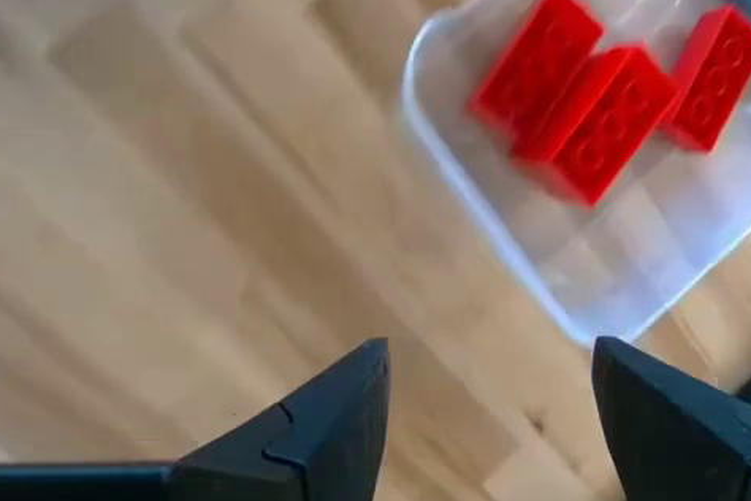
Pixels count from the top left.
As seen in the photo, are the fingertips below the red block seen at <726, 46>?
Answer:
Yes.
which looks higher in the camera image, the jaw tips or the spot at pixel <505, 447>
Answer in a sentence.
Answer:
The jaw tips are higher in the camera image.
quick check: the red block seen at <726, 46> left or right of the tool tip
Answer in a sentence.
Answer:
In the photo, the red block seen at <726, 46> is found to the right of the gripper.
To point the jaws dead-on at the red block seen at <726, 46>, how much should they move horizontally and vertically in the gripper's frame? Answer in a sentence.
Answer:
The in-plane displacement from the gripper axis to the red block seen at <726, 46> amounts to 12.8 cm to the right and 7.1 cm up.
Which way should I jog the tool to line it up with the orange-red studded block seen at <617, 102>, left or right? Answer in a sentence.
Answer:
The side of the gripper that the orange-red studded block seen at <617, 102> is on is the right.
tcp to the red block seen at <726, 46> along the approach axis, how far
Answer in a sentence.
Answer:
Projected onto the approach axis, the distance from the fingertips to the red block seen at <726, 46> comes to 18.1 cm.
